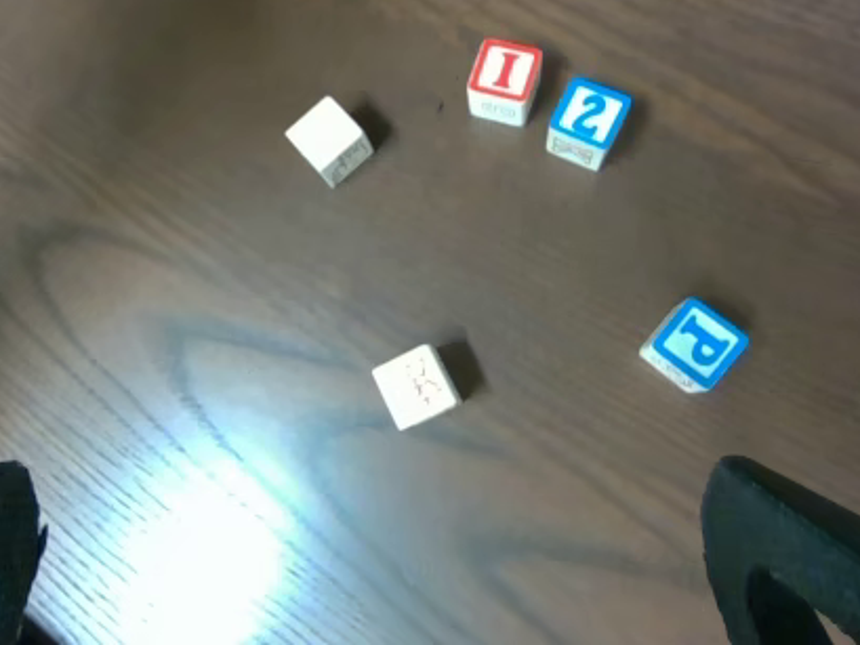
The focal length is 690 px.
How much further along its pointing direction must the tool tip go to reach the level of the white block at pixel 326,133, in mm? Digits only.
272
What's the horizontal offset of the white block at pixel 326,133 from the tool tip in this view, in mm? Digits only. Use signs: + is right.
-18
